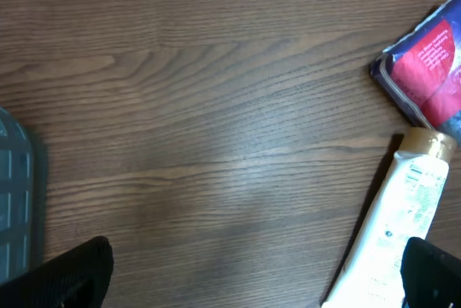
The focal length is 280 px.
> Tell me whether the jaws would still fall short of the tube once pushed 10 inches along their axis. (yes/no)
no
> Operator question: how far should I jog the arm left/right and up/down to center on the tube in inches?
right 4.6 inches and down 6.7 inches
